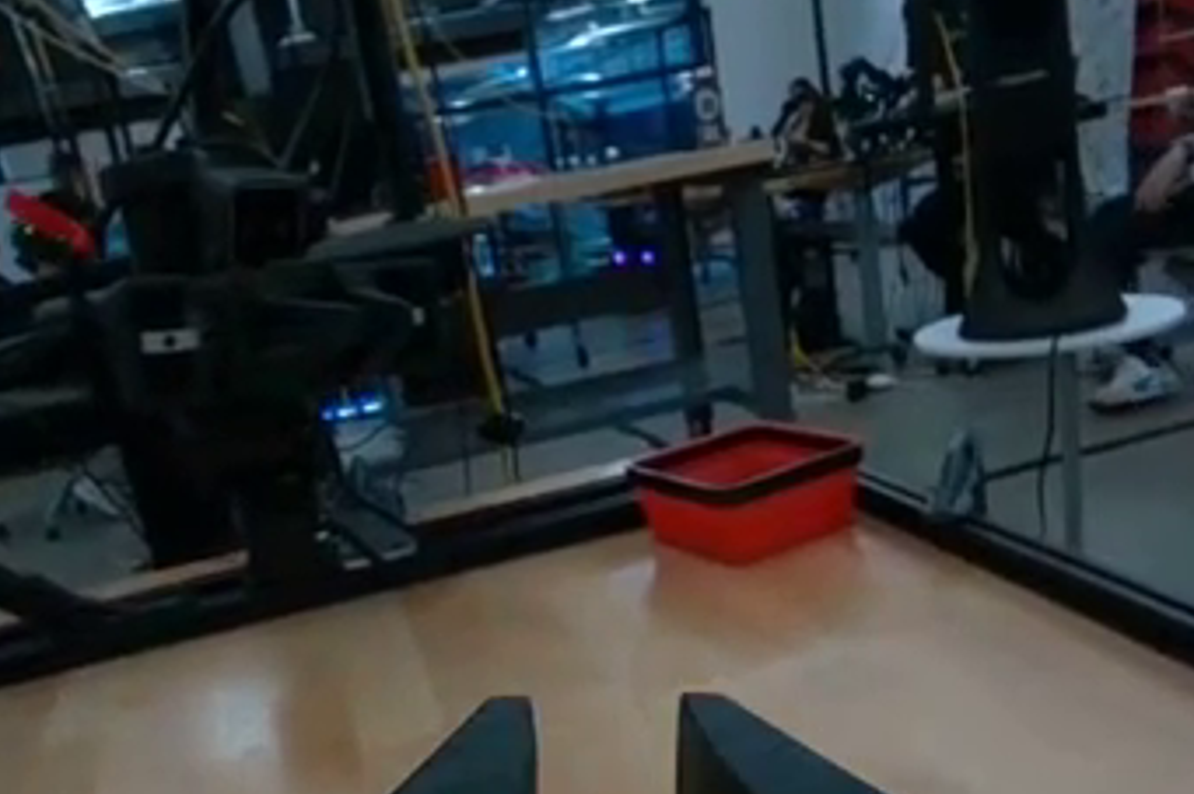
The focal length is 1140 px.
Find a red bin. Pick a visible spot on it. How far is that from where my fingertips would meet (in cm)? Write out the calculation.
Where the fingertips would meet: pixel (607, 748), depth: about 10.9 cm
Red bin: pixel (747, 491), depth: about 67.1 cm
Forward = object depth - fingertip depth = 67.1 - 10.9 = 56.2 cm
Right of the fingertips: about 13.7 cm
Down from the fingertips: about -5.5 cm
Distance = sqrt(forward^2 + right^2 + down^2) = sqrt(56.2^2 + 13.7^2 + (-5.5)^2) = 58.1 cm
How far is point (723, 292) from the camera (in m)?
3.469
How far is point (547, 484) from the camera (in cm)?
89.9
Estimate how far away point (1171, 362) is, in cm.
388.5
